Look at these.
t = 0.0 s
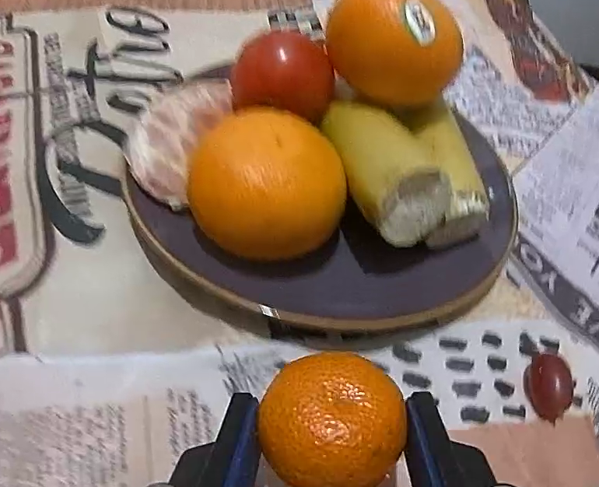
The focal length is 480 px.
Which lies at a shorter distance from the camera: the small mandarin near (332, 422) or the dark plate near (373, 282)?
small mandarin
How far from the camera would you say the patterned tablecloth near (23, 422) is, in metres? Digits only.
0.144
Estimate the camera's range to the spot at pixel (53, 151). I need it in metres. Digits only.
0.230
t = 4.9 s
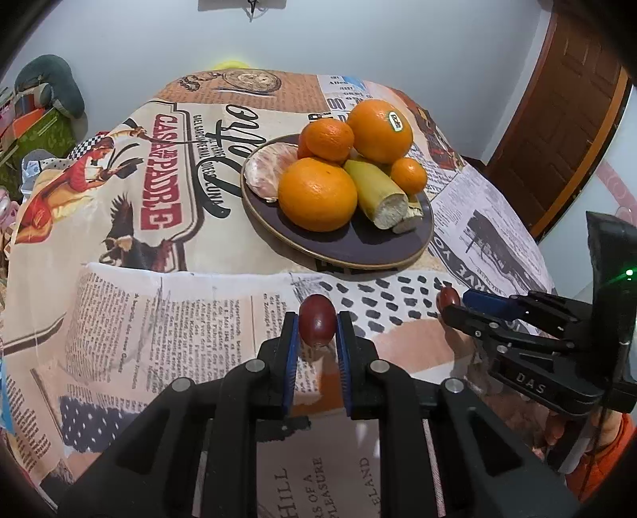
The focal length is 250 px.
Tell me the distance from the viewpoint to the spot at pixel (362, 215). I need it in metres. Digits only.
0.224
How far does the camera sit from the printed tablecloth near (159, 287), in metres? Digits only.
0.146
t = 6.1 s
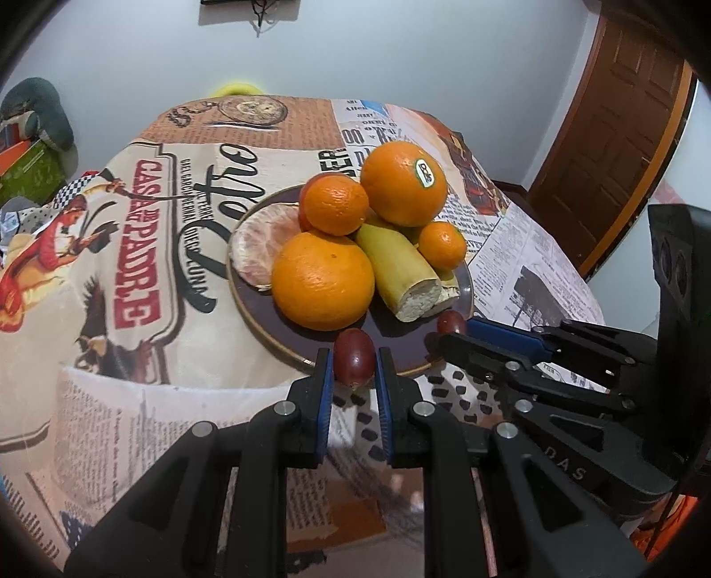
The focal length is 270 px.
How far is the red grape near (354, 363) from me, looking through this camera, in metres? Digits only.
0.117
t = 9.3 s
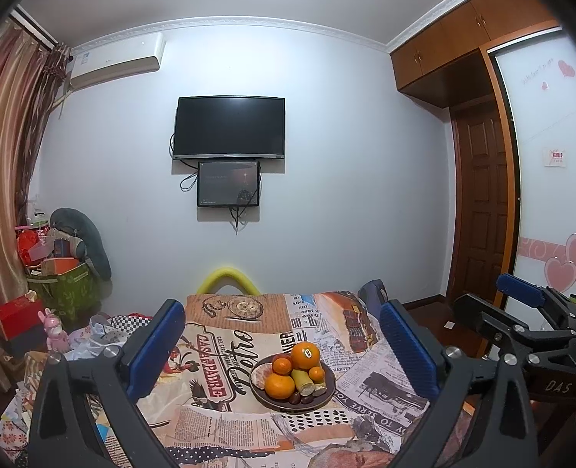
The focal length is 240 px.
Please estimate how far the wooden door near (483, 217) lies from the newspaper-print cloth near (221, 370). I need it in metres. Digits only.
2.205
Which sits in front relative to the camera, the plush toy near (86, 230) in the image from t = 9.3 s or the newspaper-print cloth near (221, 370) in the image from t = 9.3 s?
newspaper-print cloth
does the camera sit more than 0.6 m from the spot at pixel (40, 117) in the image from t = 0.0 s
no
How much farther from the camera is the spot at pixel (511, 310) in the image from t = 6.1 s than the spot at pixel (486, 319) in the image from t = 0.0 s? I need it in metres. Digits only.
0.039
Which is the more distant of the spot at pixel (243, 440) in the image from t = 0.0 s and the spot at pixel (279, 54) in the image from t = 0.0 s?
spot at pixel (279, 54) in the image from t = 0.0 s
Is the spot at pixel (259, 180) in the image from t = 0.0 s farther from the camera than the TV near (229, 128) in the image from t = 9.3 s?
no
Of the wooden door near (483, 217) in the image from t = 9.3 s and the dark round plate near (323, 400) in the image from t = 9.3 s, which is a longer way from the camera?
wooden door
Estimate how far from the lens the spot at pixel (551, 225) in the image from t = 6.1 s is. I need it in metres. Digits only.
1.649
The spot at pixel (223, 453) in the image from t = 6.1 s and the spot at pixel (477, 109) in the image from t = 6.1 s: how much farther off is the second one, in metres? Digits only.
1.175
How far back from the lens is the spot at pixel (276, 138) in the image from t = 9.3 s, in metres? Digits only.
1.436
